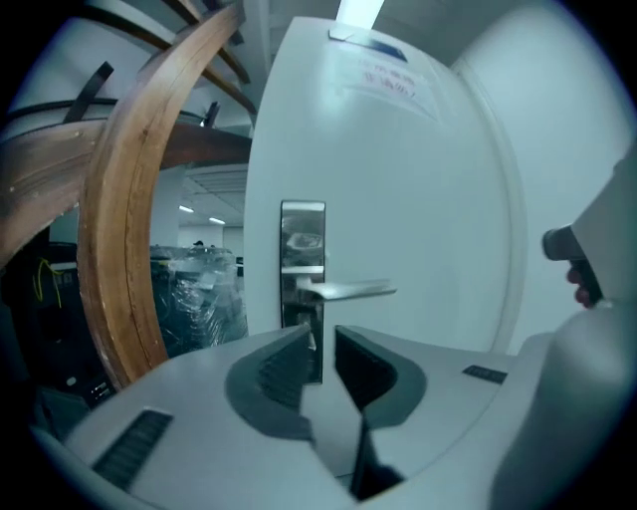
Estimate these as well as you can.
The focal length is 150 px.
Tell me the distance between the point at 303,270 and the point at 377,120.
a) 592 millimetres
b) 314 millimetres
b)
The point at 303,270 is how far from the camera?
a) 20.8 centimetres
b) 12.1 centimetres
a)
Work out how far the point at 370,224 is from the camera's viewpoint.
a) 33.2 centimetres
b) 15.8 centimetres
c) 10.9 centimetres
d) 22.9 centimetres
d)
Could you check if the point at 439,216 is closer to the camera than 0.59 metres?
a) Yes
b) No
a)
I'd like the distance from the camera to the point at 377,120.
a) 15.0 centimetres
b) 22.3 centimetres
b)
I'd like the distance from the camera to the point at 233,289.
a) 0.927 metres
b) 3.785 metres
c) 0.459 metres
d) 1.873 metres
a)
